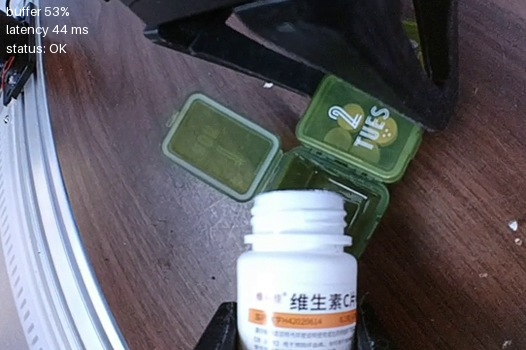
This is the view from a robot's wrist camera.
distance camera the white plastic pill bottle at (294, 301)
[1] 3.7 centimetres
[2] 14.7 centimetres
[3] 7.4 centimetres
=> [3] 7.4 centimetres
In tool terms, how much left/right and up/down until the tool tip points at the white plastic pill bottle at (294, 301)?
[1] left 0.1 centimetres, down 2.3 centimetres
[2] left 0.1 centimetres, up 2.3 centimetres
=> [2] left 0.1 centimetres, up 2.3 centimetres
